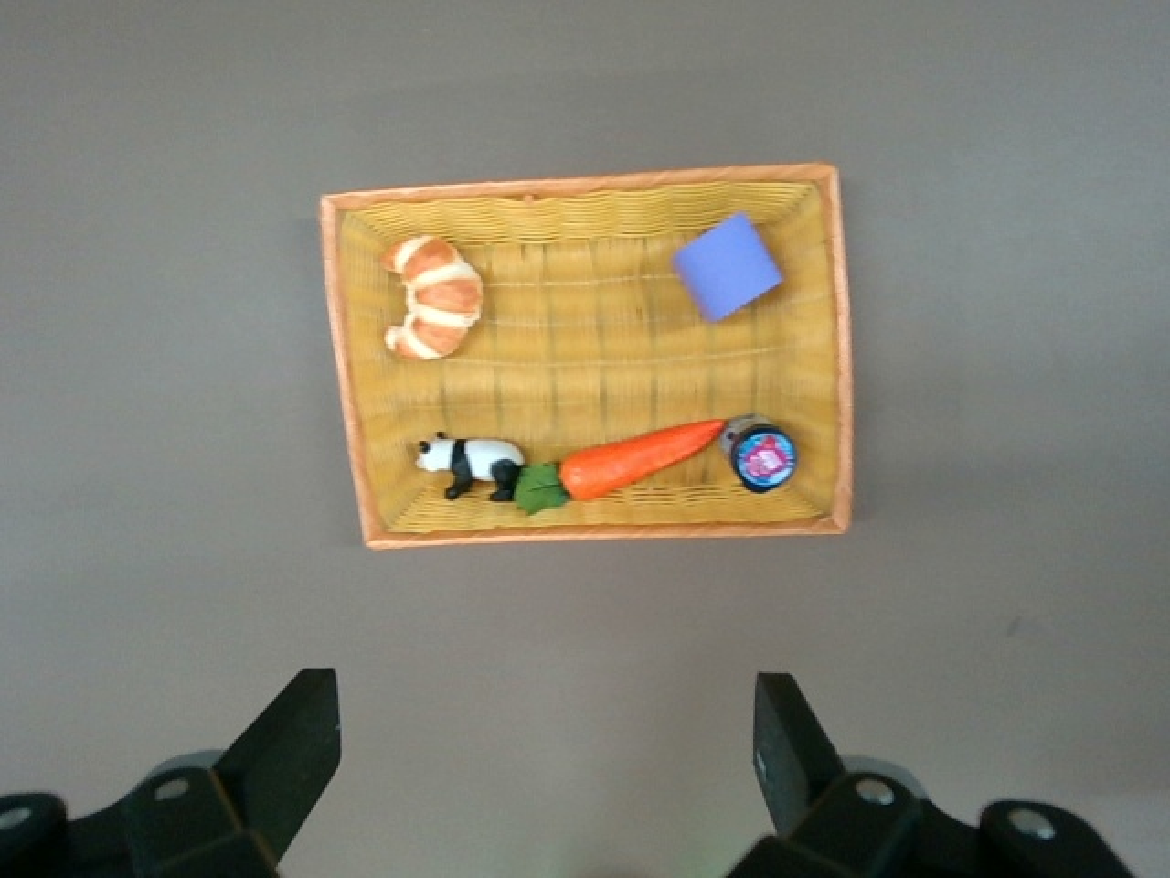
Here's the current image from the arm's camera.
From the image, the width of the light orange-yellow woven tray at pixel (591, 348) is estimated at 280 mm.
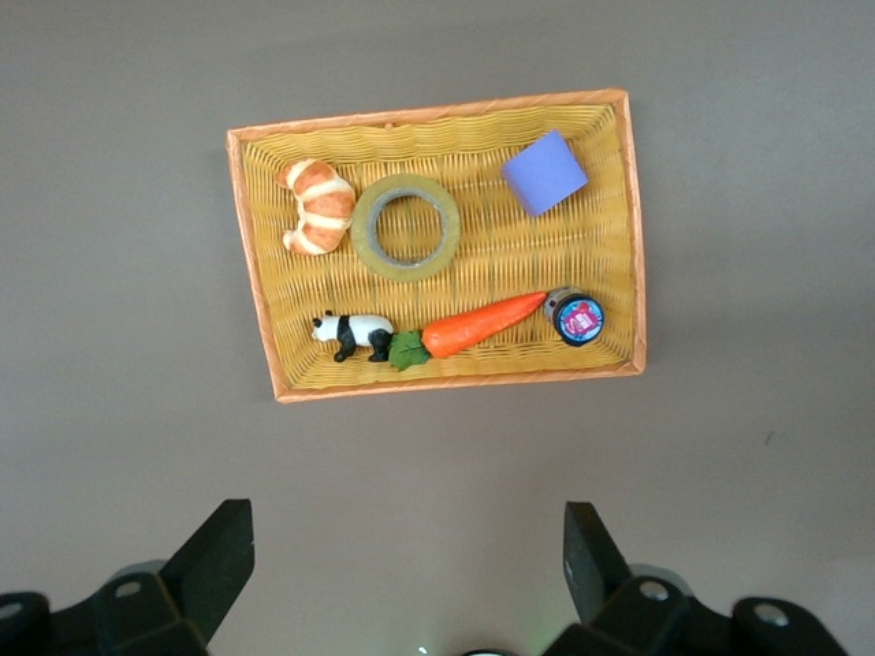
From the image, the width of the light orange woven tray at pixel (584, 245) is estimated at 281 mm.
